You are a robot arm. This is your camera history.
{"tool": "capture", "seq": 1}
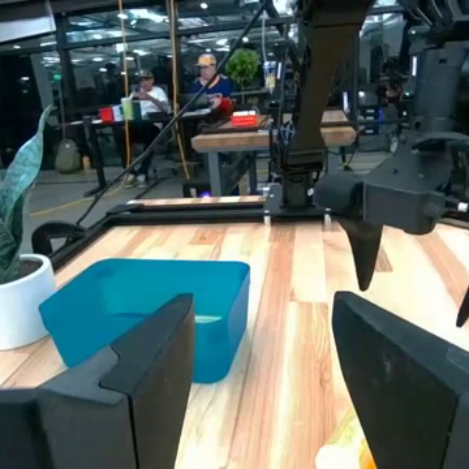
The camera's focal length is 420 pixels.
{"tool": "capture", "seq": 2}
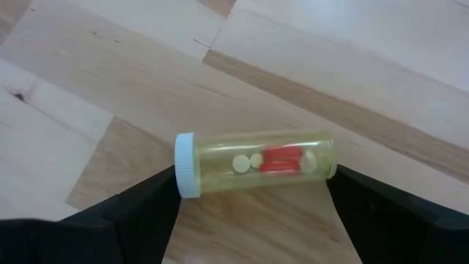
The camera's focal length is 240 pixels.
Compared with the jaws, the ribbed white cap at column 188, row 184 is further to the left in the image.
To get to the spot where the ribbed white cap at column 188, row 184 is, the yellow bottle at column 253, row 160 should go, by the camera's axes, 2.5 centimeters to the left, 0.9 centimeters down and 0.3 centimeters back.
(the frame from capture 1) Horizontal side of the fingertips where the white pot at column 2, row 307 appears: left
